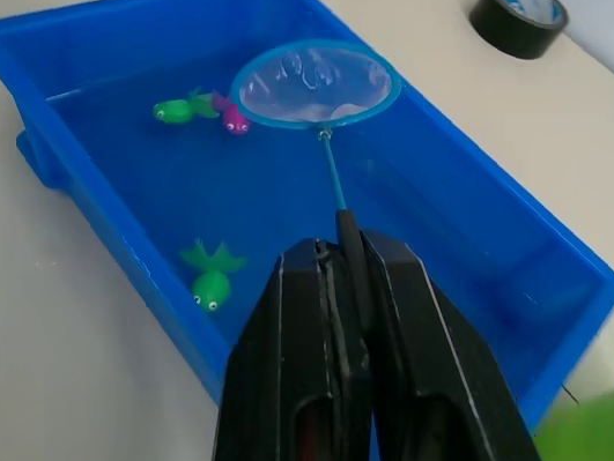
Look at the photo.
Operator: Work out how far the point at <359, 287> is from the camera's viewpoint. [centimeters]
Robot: 7.4cm.
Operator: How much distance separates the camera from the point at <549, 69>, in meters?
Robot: 0.470m.
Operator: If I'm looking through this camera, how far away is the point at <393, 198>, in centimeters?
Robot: It's about 28.9cm away.
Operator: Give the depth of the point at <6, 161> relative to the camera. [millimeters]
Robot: Estimated at 253mm.
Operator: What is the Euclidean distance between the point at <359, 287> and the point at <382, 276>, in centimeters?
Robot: ~0.4cm
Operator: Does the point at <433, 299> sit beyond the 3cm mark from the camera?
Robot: Yep
